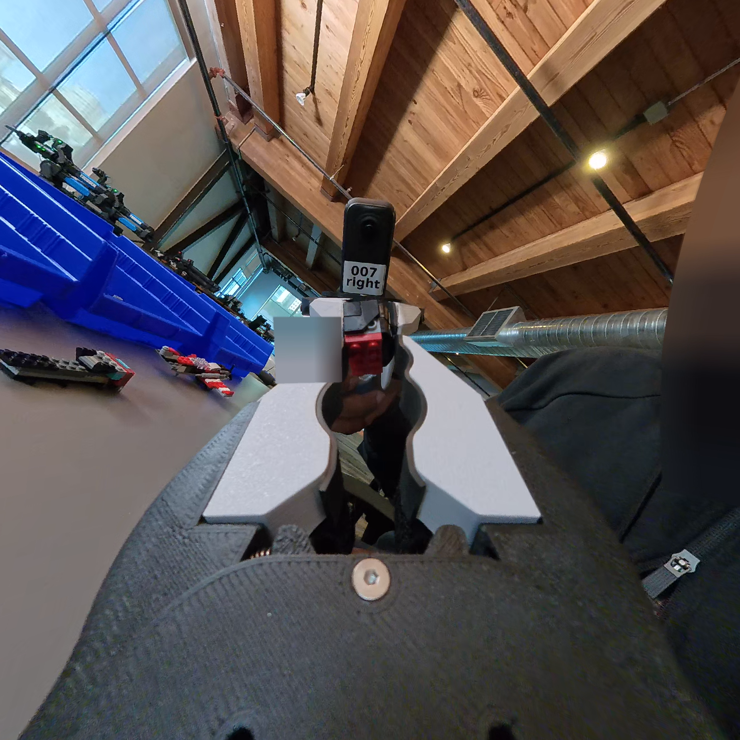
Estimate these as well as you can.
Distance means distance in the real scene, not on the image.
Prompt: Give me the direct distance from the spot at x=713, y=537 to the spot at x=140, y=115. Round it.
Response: 506 cm

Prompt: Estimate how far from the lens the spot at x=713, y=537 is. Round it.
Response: 19 cm

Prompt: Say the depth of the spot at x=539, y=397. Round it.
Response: 34 cm

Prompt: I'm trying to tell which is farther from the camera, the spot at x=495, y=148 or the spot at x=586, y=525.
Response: The spot at x=495, y=148

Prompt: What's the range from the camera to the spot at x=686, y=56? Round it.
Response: 165 cm

